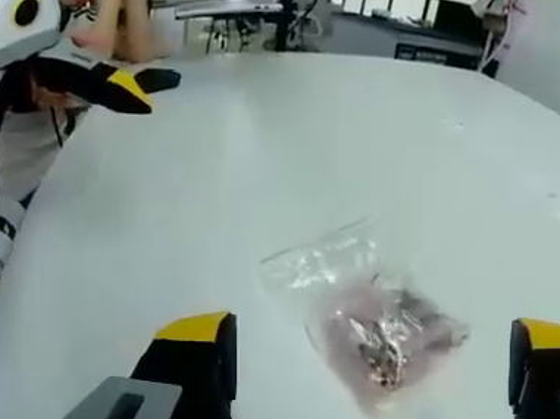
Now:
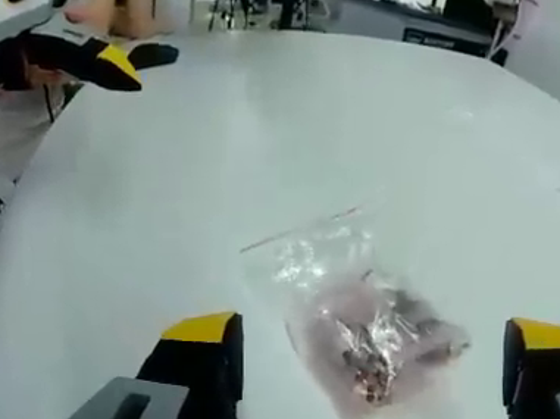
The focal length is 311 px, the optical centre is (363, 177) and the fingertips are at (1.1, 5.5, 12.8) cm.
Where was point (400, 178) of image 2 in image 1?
[399, 192]
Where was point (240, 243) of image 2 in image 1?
[253, 256]
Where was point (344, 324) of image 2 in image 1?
[357, 321]
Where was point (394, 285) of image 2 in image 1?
[399, 286]
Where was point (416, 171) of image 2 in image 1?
[413, 184]
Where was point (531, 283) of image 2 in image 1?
[524, 280]
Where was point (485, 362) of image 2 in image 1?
[485, 352]
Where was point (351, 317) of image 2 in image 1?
[363, 315]
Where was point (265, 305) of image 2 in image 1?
[283, 310]
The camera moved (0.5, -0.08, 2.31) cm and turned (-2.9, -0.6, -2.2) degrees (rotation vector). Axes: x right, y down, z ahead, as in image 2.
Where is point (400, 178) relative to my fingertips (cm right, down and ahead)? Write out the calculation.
Match in image 1: (399, 192)
Lens distortion: small
Without the rotation = (399, 192) rotated by (2.9, 0.6, 2.2) degrees = (402, 178)
Disparity in x = 402 - 400 = 2 px, too small to triangulate
Depth by eye: about 28.2 cm
Right of the camera = (x - centre x) * depth / focal length = (400 - 363) * 28.2 / 311 = 3.4 cm
Down from the camera = (y - centre y) * depth / focal length = (178 - 177) * 28.2 / 311 = 0.1 cm
From the fingertips = (right, down, depth) - fingertips = (3.4, 0.1, 28.2) - (1.1, 5.5, 12.8) = (2.3, -5.4, 15.4) cm
Would the fingertips close on that exact spot? no
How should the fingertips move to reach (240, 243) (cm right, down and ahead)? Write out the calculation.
Match in image 1: (253, 256)
Lens distortion: too large to triangulate
Depth by eye: about 18.5 cm
Right of the camera: about -7.9 cm
Down from the camera: about 4.2 cm
From the fingertips = (right, down, depth) - fingertips = (-7.9, 4.2, 18.5) - (1.1, 5.5, 12.8) = (-9.0, -1.3, 5.7) cm
Would the fingertips close on that exact spot? no
